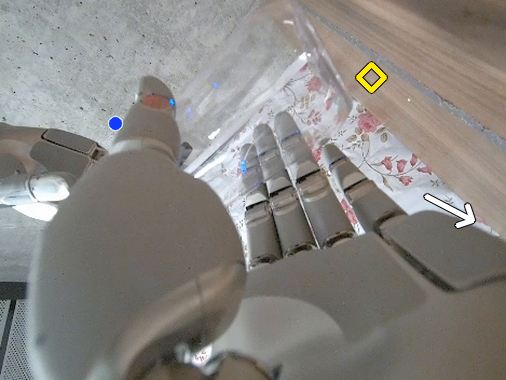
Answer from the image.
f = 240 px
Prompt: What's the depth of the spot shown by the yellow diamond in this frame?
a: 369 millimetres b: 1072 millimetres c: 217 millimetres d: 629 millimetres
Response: a

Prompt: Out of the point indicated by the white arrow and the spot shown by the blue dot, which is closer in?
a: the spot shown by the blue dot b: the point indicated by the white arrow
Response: b

